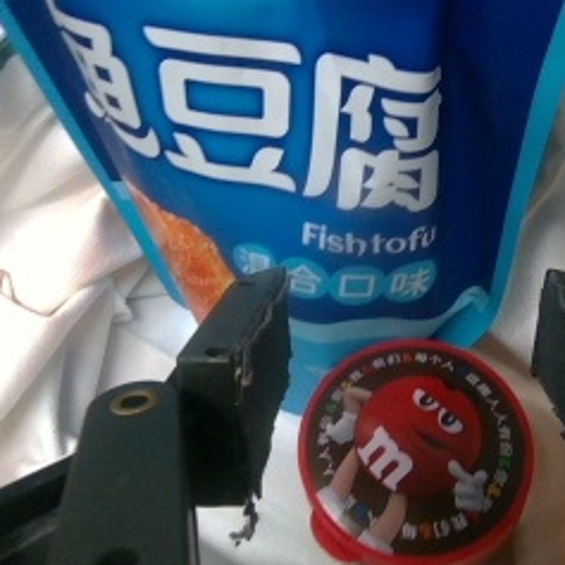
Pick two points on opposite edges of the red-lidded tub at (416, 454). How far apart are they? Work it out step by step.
Real size ≈ 6.2 cm
Edge pixels: (301, 455), (532, 455)
Size in the image = 532 - 301 = 231 px
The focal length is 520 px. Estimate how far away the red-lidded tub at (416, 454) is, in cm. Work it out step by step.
Distance = focal length · real size / size in the image = 520 · 6.2 / 231 = 14.0 cm
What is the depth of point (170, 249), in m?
0.178
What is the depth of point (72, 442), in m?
0.197
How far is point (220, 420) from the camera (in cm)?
7.4
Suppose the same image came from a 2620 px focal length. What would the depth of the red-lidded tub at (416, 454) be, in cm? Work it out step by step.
Distance = focal length · real size / size in the image = 2620 · 6.2 / 231 = 70.3 cm
